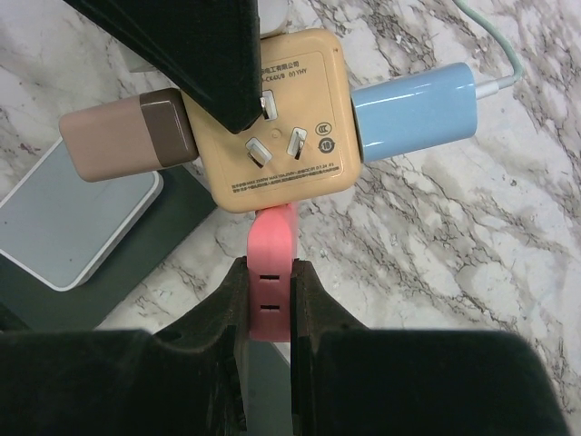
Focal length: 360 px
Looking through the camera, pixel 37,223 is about 23.2 cm away.
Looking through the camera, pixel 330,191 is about 13.0 cm away.
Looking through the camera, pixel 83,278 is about 24.2 cm away.
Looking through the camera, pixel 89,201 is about 23.9 cm away.
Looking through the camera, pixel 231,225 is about 30.4 cm away.
